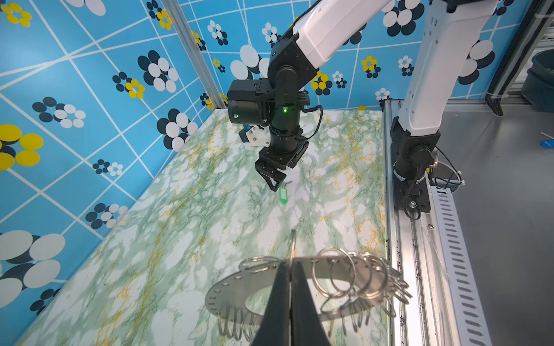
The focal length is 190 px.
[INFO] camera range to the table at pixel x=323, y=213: 18.3 in
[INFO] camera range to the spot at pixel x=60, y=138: 17.6 in
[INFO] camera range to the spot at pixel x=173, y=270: 17.2 in
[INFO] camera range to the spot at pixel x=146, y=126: 24.7 in
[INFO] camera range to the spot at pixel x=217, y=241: 18.3 in
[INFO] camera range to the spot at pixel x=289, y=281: 3.1 in
